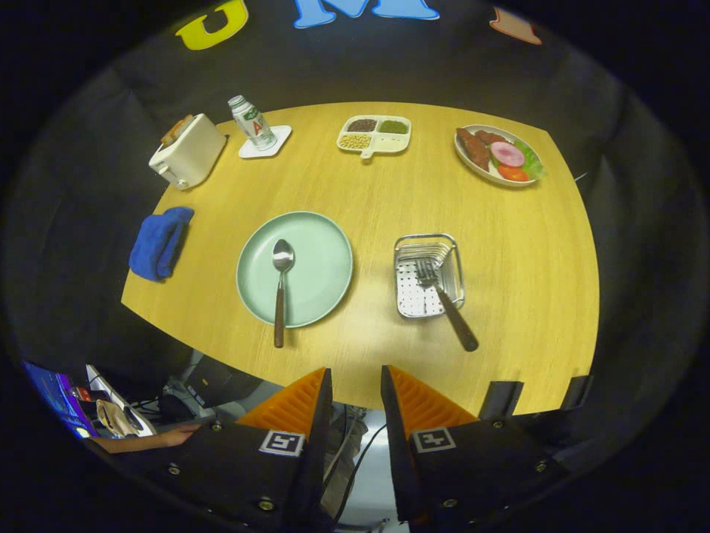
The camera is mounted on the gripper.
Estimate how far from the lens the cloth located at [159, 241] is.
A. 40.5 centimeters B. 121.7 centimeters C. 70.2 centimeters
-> A
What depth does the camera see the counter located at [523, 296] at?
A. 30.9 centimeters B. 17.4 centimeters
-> A
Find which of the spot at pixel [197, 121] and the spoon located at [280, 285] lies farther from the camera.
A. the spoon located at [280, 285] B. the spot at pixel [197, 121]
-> B
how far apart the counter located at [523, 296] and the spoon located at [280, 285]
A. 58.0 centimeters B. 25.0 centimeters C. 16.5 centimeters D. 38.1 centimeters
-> D
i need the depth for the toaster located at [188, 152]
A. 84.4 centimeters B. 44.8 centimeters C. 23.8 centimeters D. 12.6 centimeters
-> B
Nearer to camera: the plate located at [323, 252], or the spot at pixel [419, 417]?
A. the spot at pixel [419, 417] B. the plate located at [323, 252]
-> A
